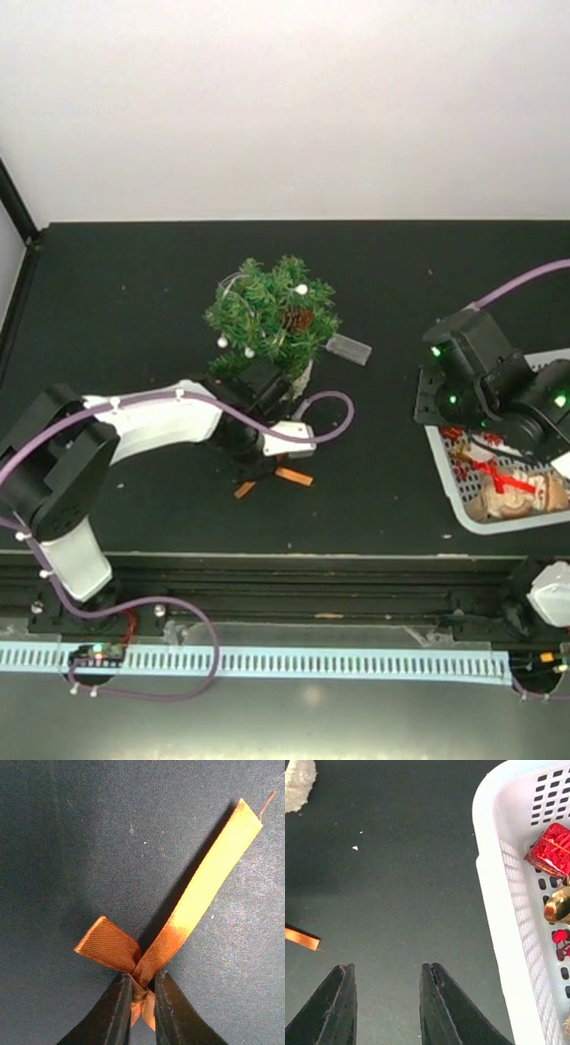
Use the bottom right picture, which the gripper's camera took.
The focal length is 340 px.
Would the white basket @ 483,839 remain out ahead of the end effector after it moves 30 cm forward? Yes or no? no
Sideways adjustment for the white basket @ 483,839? Maybe 6.6 cm to the right.
